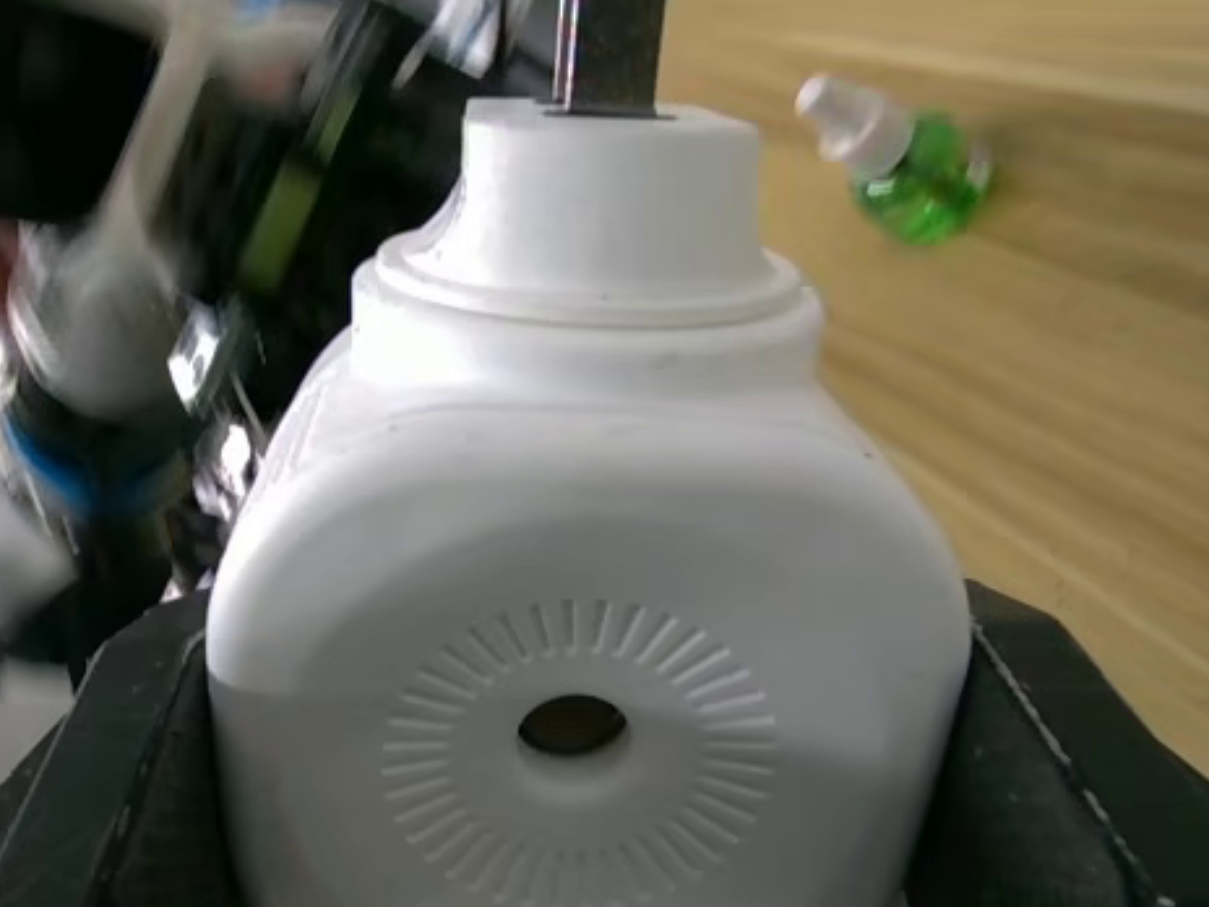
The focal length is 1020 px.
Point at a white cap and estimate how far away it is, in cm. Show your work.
Pixel: (863, 123)
Endpoints: (801, 95), (903, 156)
Apparent size = √((903 - 801)² + (156 - 95)²) = 119 px
Actual size ≈ 4.3 cm
Depth = focal length · actual size / apparent size = 1020 · 4.3 / 119 = 36.9 cm
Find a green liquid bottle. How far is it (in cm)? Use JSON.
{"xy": [921, 175], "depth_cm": 36.4}
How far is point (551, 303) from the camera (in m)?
0.069
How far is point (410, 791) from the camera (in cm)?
7.9
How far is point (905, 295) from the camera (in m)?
0.397
